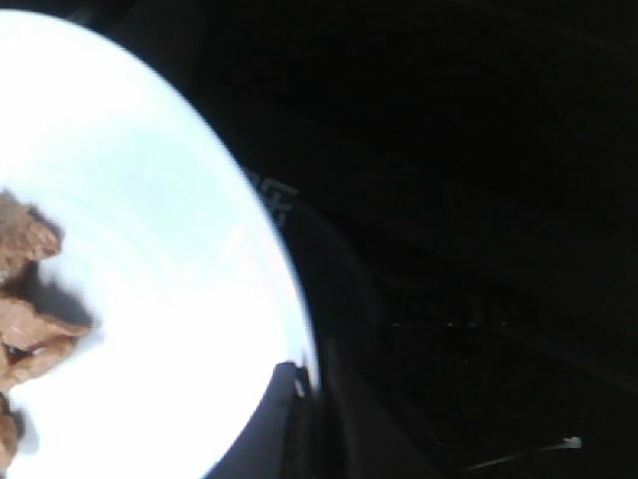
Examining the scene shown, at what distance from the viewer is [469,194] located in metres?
0.196

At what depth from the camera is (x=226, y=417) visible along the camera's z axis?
13.3 cm

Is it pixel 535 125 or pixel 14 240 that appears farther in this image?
pixel 535 125

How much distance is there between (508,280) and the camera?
192 millimetres

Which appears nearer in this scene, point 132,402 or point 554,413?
point 132,402

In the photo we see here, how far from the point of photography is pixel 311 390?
0.099m

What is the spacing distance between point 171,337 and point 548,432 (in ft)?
0.396

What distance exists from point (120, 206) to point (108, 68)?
3.3 cm

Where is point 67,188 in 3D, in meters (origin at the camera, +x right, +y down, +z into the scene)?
(-0.063, -0.013, 0.147)

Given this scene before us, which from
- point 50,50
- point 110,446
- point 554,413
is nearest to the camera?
point 50,50

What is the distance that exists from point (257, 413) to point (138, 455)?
2.84 inches

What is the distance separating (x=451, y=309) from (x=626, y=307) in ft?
0.171

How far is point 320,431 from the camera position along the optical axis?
92 mm

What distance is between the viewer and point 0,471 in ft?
0.518

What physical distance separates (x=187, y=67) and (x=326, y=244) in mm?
82

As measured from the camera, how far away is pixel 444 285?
0.195 m

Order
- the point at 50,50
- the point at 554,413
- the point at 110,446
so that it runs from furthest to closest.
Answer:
the point at 554,413 > the point at 110,446 > the point at 50,50

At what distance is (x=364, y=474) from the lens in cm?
7.4

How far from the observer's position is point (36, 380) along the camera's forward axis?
156mm

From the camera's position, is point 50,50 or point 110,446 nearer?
point 50,50

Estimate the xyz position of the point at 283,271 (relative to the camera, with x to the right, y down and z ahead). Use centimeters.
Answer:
(-0.7, 0.6, 11.7)

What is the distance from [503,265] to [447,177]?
34 millimetres

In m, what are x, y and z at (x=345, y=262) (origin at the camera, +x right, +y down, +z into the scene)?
(0.009, 0.008, 0.199)
